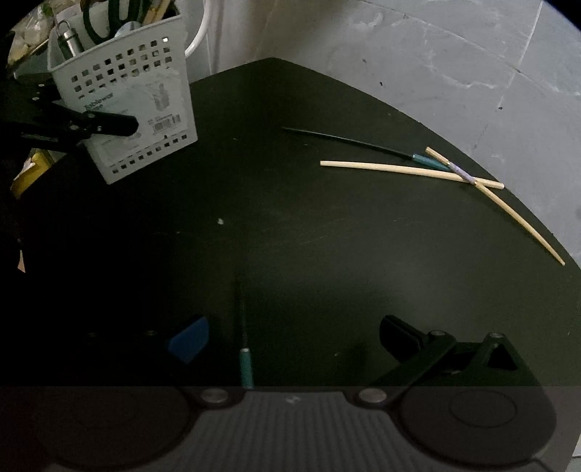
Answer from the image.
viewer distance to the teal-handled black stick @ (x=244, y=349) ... 16.6 cm
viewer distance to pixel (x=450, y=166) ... 27.8 cm
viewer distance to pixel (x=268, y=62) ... 39.8 cm
